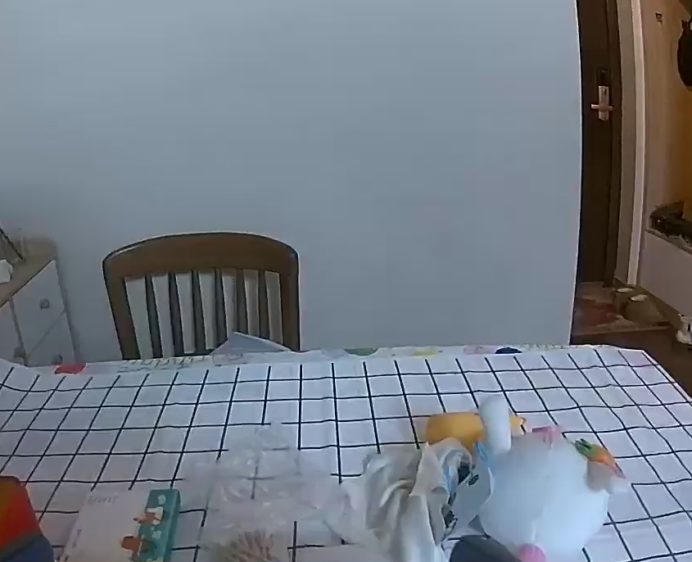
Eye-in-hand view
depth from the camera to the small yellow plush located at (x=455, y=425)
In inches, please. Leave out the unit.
21.1
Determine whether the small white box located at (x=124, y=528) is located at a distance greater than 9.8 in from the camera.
yes
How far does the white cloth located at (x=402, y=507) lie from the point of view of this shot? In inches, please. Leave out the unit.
17.3
